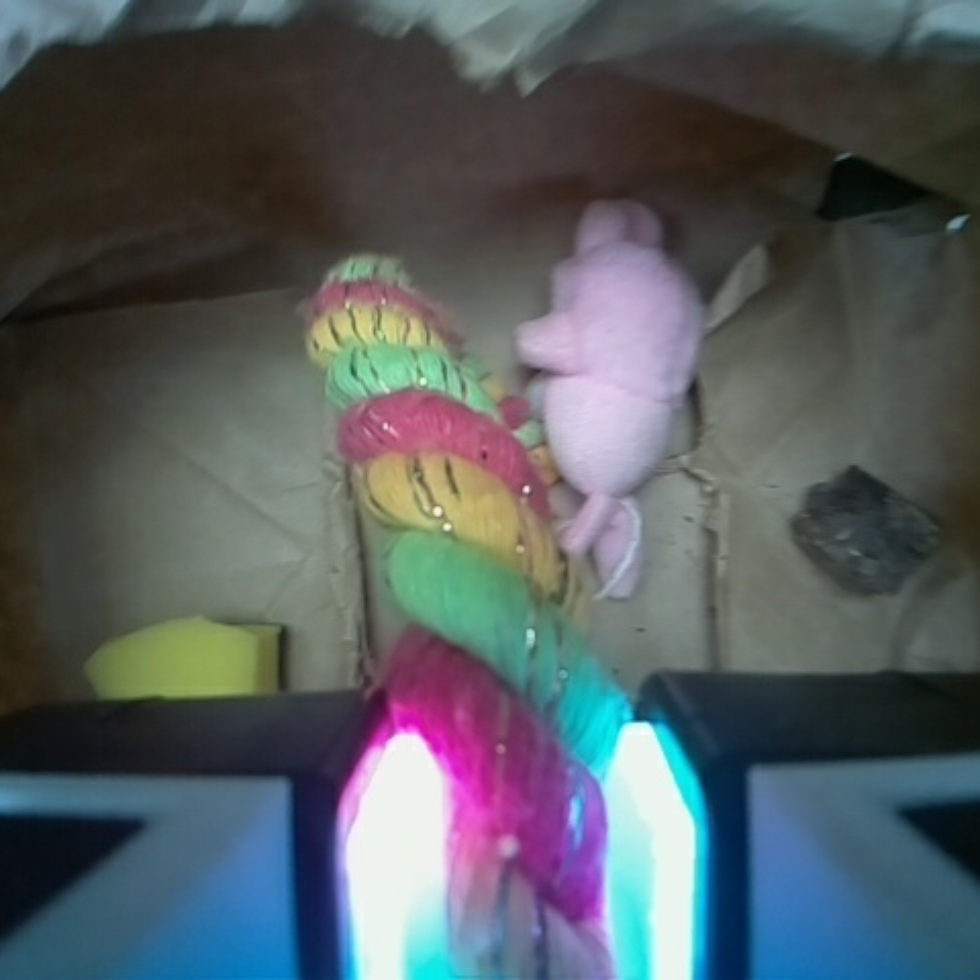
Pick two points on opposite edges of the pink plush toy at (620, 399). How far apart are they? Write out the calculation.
Physical size ≈ 3.9 cm
Opposite edges: (534, 376), (676, 415)
Apparent size = √((676 − 534)² + (415 − 376)²) = 147 px
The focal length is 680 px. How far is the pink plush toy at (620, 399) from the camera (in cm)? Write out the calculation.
Distance from the camera = focal length × physical size / apparent size = 680 × 3.9 / 147 = 18.0 cm
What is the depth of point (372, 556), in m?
0.188
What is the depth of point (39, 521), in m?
0.184
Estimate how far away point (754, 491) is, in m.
0.197
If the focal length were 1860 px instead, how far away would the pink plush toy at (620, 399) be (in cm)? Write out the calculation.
Distance from the camera = focal length × physical size / apparent size = 1860 × 3.9 / 147 = 49.3 cm
